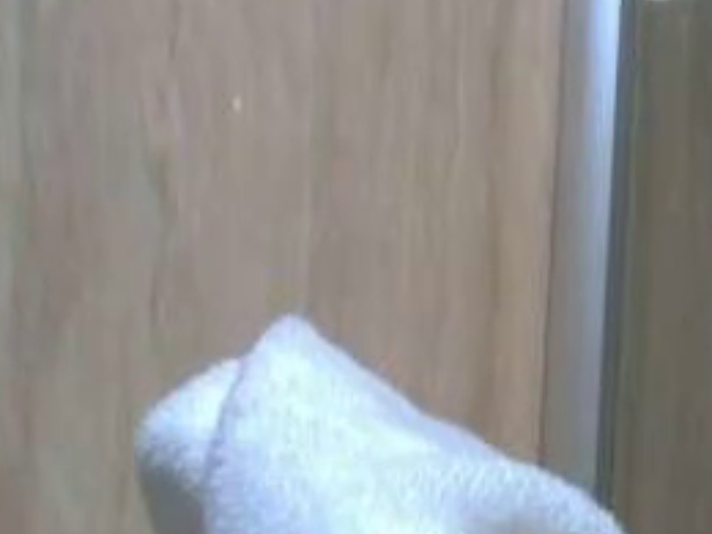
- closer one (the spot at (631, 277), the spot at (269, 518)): The spot at (269, 518)
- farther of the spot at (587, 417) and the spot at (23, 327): The spot at (587, 417)
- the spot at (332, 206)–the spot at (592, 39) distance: 27.3 cm
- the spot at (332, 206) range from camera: 44.2 cm
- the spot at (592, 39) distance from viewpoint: 63.2 cm
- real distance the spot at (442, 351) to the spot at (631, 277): 17.5 cm
